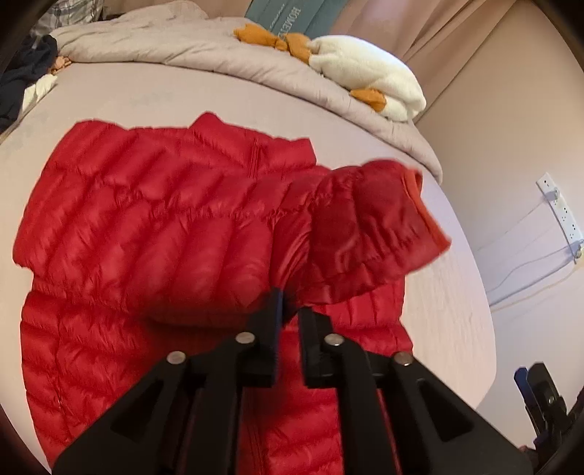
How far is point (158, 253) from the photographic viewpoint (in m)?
0.13

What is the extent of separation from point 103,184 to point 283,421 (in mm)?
226

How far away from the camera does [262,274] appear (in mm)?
141

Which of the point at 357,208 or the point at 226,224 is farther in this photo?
the point at 226,224

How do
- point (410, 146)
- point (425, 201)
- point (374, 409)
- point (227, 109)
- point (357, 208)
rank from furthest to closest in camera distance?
point (410, 146), point (425, 201), point (227, 109), point (357, 208), point (374, 409)

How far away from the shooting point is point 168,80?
34.5cm

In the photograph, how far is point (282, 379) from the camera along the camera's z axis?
146 mm

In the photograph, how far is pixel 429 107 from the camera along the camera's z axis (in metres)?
1.09

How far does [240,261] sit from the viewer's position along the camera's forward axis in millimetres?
145

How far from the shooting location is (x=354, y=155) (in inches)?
18.41

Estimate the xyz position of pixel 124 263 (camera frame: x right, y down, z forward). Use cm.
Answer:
(-11.3, 1.6, 12.0)

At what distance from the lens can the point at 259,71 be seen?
45.5cm

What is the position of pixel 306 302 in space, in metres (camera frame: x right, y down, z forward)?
(0.008, 0.034, 0.118)

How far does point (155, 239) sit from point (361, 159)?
0.47 m

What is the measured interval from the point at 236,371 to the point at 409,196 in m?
0.10

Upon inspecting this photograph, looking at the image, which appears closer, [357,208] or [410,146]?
[357,208]

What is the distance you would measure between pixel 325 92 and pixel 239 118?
0.32 meters
